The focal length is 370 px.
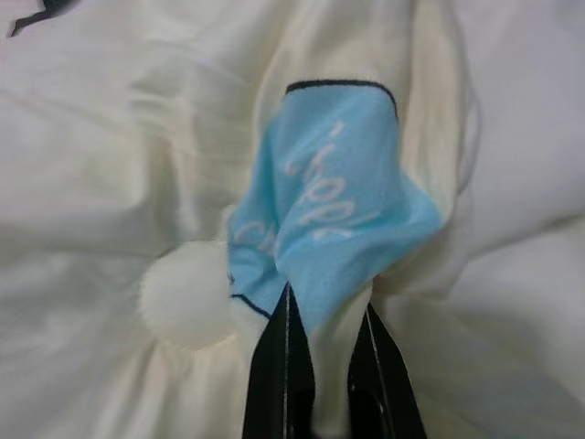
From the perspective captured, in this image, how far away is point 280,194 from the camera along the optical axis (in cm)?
9.0

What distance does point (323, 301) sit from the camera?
7.3 cm

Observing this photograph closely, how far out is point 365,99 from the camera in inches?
3.45

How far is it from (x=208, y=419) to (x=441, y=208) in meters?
0.08

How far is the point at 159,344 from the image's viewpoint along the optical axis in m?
0.11

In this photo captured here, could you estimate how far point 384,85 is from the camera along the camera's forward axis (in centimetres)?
8.8

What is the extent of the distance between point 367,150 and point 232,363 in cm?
6.8

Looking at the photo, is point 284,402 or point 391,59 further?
point 391,59

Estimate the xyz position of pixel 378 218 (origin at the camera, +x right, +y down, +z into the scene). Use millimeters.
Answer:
(17, 0, 76)

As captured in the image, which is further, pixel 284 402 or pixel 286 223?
pixel 286 223

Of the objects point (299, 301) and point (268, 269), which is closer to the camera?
point (299, 301)

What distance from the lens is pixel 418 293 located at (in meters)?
0.10

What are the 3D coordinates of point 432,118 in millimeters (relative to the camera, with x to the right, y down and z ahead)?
(34, -25, 93)

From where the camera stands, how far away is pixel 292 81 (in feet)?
0.30

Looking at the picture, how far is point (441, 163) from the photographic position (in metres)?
0.09

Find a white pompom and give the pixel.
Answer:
(187, 296)
